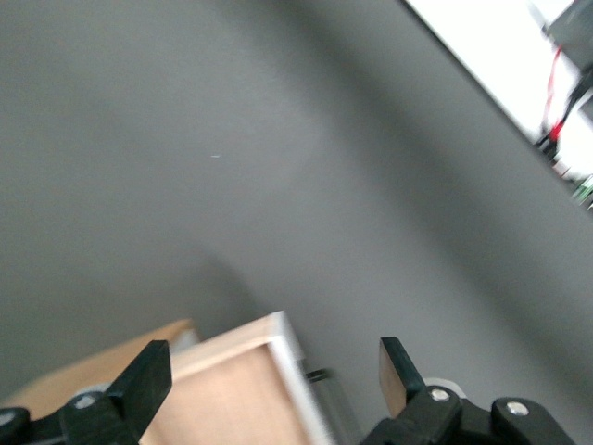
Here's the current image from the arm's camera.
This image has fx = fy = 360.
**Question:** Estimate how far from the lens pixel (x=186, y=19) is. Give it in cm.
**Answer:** 52.3cm

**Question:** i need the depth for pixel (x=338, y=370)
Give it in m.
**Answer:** 0.571m

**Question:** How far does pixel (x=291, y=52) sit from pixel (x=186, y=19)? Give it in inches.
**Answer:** 6.3in

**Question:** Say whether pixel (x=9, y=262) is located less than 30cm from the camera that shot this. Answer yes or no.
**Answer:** No

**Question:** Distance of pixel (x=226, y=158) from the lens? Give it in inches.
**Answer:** 21.3in

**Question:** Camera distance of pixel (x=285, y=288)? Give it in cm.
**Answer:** 56.0cm

